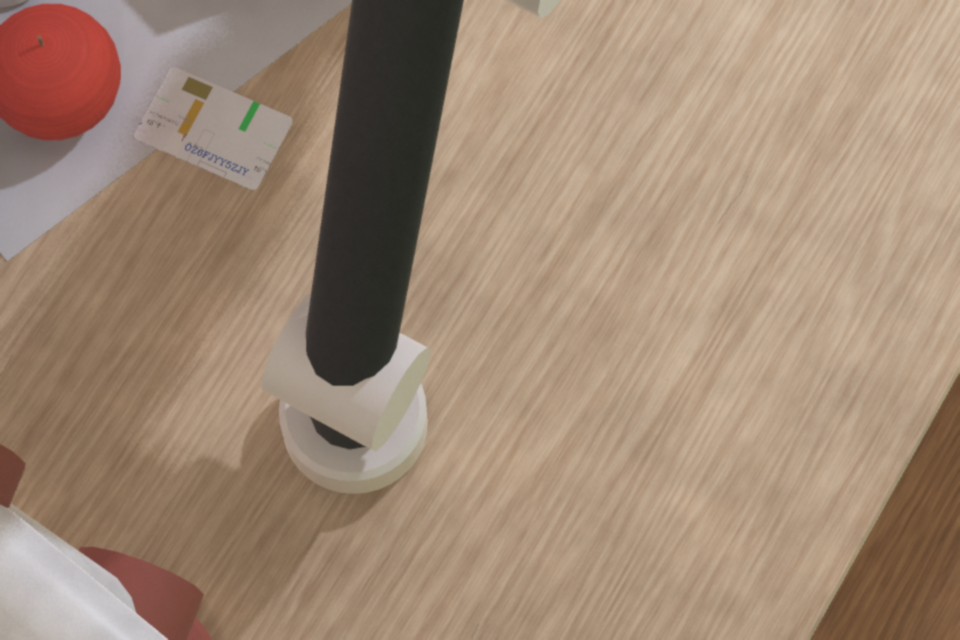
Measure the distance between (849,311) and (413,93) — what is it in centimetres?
46.2

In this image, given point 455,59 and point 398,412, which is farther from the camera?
point 455,59

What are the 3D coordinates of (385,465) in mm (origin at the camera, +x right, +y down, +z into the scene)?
(-55, 85, 1570)

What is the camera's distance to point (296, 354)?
148.7cm

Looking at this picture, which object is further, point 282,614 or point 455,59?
point 455,59

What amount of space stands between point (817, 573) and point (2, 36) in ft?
1.91

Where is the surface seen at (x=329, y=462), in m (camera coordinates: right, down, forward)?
(-0.088, 0.083, 1.570)

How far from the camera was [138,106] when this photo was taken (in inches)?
66.26

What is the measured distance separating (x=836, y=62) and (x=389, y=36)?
1.749 feet

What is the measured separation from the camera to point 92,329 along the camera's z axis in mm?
1635

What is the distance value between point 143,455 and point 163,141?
0.20 metres

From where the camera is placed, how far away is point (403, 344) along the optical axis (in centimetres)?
149.4

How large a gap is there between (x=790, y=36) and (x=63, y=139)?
45.9cm

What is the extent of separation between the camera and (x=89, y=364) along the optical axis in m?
1.63

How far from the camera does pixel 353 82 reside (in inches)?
50.20

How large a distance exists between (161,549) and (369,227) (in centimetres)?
32.4

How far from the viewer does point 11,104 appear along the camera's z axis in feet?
5.31

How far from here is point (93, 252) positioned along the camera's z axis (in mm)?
1652

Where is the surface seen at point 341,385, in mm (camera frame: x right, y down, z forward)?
(-76, 36, 1482)

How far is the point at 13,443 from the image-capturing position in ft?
5.29
